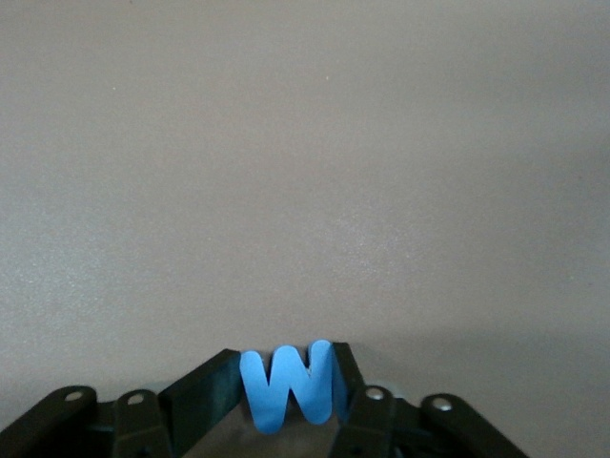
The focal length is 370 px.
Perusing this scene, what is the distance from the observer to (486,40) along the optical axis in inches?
7.93

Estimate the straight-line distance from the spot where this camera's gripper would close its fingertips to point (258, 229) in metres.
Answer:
0.065

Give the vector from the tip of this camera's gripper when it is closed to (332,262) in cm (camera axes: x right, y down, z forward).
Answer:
(2.1, -4.9, 0.0)

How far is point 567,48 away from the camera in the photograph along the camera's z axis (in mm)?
205

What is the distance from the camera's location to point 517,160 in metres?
0.185

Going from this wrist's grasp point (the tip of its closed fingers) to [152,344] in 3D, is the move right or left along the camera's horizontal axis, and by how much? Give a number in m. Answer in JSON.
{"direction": "left", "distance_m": 0.053}

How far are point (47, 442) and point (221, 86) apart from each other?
154 millimetres

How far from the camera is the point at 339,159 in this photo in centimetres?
17.7

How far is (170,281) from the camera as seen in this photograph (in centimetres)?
15.6

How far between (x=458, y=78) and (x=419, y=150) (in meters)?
0.049

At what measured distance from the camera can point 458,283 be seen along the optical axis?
168mm

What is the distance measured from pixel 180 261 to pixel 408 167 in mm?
114

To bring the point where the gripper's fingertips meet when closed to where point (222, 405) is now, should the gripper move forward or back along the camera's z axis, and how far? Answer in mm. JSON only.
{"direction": "back", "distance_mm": 32}

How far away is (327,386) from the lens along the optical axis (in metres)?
0.147

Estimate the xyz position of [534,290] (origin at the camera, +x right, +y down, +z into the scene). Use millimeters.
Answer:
(105, 27, 170)

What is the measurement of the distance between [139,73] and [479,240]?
0.182 m

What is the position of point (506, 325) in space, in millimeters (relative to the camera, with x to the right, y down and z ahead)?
(89, 42, 165)

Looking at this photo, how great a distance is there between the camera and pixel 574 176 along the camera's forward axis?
18.6cm

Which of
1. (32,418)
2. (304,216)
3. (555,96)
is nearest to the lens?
(32,418)

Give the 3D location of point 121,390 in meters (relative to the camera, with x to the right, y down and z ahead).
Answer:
(-0.074, 0.062, 0.145)

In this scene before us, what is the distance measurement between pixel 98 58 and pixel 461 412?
21.3cm

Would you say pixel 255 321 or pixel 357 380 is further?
pixel 255 321

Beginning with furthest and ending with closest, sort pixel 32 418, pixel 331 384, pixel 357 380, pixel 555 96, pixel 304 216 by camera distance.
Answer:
pixel 555 96, pixel 304 216, pixel 331 384, pixel 357 380, pixel 32 418

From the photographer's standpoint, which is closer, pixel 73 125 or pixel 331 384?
pixel 331 384

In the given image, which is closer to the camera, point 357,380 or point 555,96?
point 357,380

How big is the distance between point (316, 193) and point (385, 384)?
88mm

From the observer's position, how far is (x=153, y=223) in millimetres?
161
